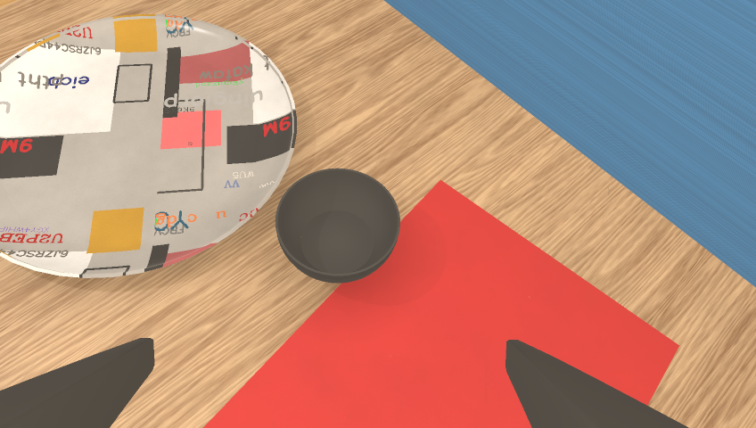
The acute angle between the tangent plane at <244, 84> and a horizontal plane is 17°.
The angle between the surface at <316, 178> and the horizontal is 84°.
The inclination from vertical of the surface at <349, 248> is 90°.
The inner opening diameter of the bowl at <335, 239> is 81 mm.
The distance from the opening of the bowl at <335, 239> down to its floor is 32 mm.
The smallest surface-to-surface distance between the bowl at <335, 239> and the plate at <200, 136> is 19 mm.
